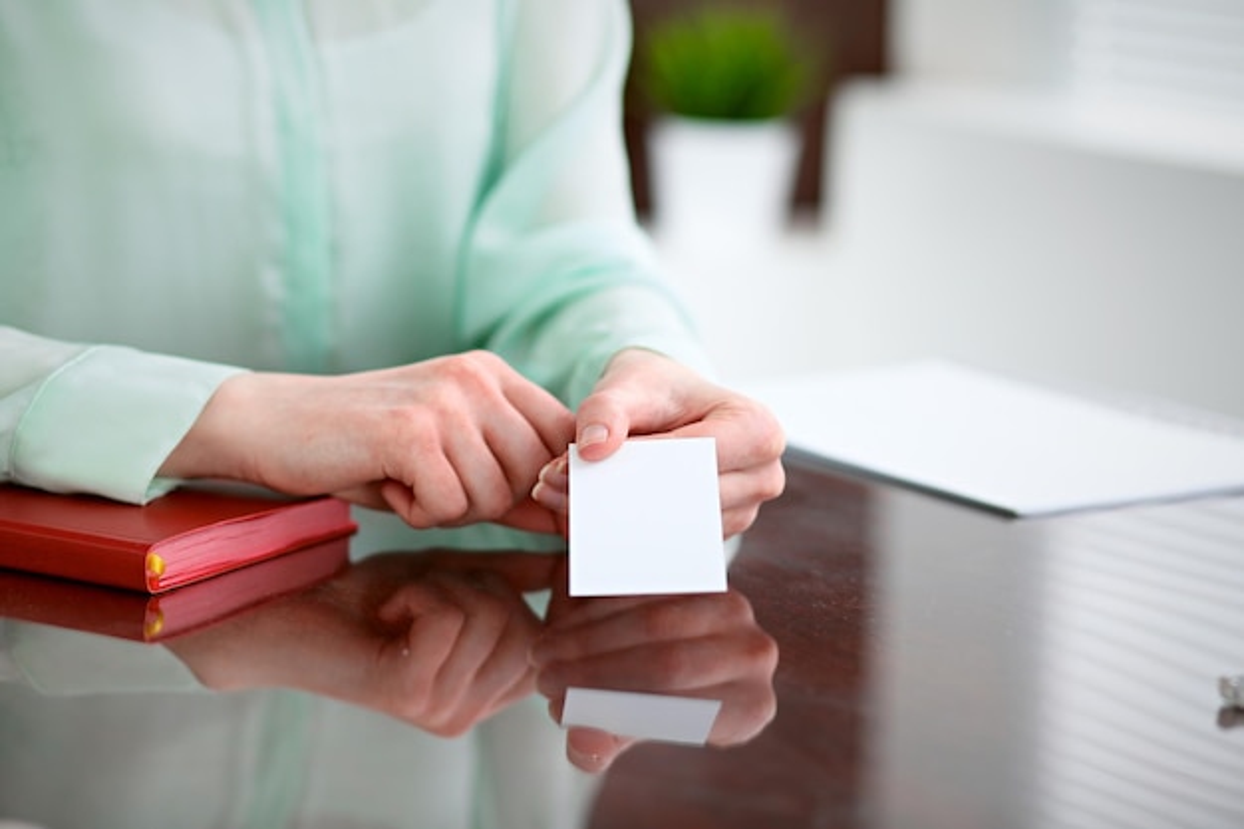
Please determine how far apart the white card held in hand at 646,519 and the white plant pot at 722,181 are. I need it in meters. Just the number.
1.69
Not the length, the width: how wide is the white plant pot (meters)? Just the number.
0.12
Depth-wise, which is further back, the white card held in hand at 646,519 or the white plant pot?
white plant pot
